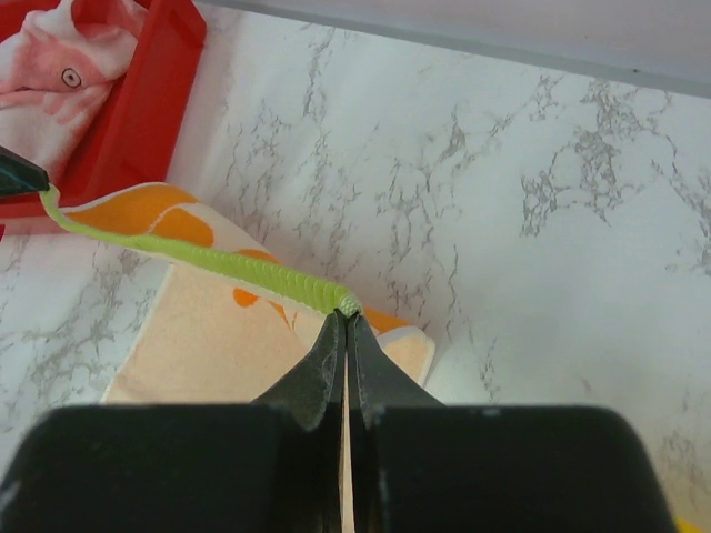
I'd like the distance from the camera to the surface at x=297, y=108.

41 centimeters

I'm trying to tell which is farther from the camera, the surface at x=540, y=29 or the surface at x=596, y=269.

the surface at x=540, y=29

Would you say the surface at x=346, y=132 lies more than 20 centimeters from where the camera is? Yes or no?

yes

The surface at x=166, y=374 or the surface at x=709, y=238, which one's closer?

the surface at x=709, y=238

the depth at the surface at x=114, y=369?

38 centimeters

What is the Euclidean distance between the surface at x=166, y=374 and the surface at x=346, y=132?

26 centimeters

